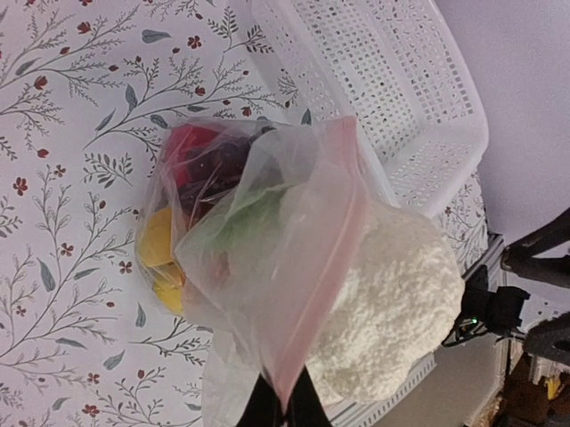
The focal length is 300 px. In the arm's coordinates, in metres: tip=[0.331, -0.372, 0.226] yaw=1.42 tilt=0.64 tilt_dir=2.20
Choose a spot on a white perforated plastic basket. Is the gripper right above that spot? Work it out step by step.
White perforated plastic basket: pixel (380, 61)
Spot straight below the gripper: (180, 260)
Offset right in the picture ~ 0.283 m
Offset up in the picture ~ 0.275 m
Picture right, in the arm's axes = (cos(yaw), sin(yaw)) = (cos(1.42), sin(1.42)) = (0.150, 0.989)
Picture up, in the arm's axes = (-sin(yaw), cos(yaw)) = (-0.989, 0.150)
Move = offset right * picture right + offset up * picture up = 0.283 * (0.150, 0.989) + 0.275 * (-0.989, 0.150) = (-0.230, 0.321) m
New position = tip + move = (0.331, -0.372) + (-0.230, 0.321) = (0.101, -0.051) m
Distance to move = sqrt((-0.230)**2 + 0.321**2) = 0.395 m
Lined up (within 0.02 m)? 0.395 >= 0.02, so no
